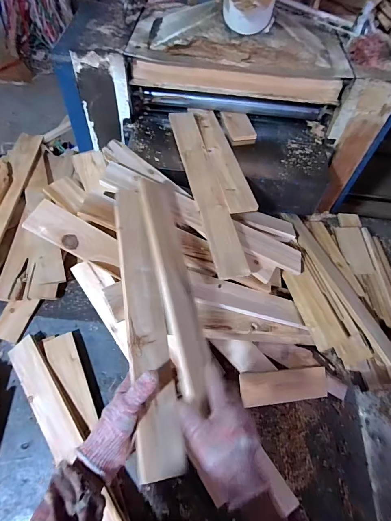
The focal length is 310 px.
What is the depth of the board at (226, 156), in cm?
80.2
